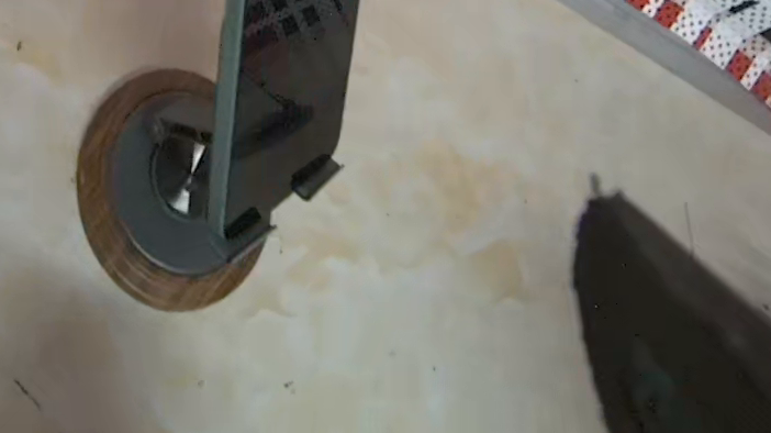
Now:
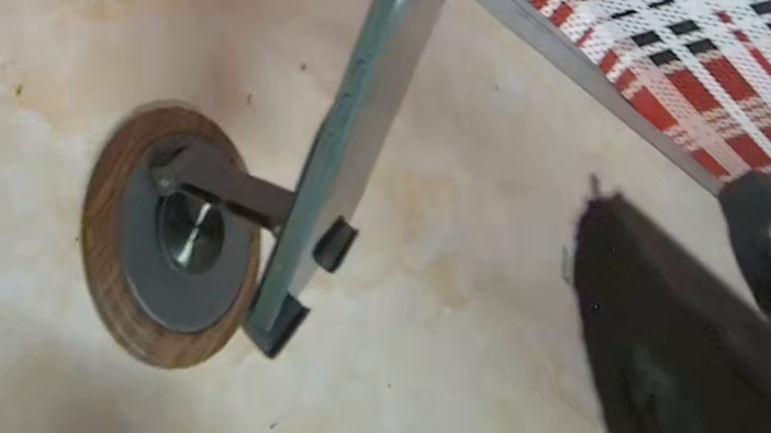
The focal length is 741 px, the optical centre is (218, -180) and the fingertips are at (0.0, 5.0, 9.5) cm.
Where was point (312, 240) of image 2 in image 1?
[246, 146]
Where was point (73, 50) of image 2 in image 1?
[74, 14]
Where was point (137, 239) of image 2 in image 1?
[131, 181]
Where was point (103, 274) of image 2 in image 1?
[95, 210]
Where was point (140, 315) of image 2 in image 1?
[132, 253]
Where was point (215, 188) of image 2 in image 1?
[195, 123]
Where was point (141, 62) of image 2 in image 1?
[143, 28]
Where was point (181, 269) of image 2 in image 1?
[178, 215]
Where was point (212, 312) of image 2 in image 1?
[210, 259]
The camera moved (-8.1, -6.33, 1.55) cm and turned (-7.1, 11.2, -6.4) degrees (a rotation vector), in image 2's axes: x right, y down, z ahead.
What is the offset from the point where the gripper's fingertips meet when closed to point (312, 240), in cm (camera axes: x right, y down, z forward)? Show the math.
Same point in image 1: (246, 146)
Lens distortion: small
Without the rotation = (246, 146) rotated by (7.1, -11.2, 6.4) degrees = (72, 39)
Parallax in x = 72 - 312 = -240 px
Pixels from centre = 72 - 218 = -146 px
Depth = (focal length * move right - pixels from centre * move ahead) / parallax = (741 * (-8.1) - (-146) * 1.55) / (-240) = (-6002.1 - (-226.3)) / (-240) = -5775.8 / (-240) = 24.1 cm
Right of the camera ~ 3.0 cm
Down from the camera ~ 12.8 cm
From the fingertips = (right, down, depth) - fingertips = (3.0, 12.8, 24.1) - (0.0, 5.0, 9.5) = (3.0, 7.8, 14.6) cm
Is that point where the fingertips would close? no
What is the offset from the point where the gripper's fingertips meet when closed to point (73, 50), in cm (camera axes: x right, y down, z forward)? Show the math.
Same point in image 1: (74, 14)
Lens distortion: small
Without the rotation = (74, 14) rotated by (7.1, -11.2, 6.4) degrees = (-96, -99)
Parallax in x = -96 - 73 = -169 px
Pixels from centre = -96 - 218 = -314 px
Depth = (focal length * move right - pixels from centre * move ahead) / parallax = (741 * (-8.1) - (-314) * 1.55) / (-169) = (-6002.1 - (-486.7)) / (-169) = -5515.4 / (-169) = 32.6 cm
Right of the camera ~ -6.4 cm
Down from the camera ~ 9.5 cm
From the fingertips = (right, down, depth) - fingertips = (-6.4, 9.5, 32.6) - (0.0, 5.0, 9.5) = (-6.4, 4.5, 23.1) cm
Is that point where the fingertips would close? no
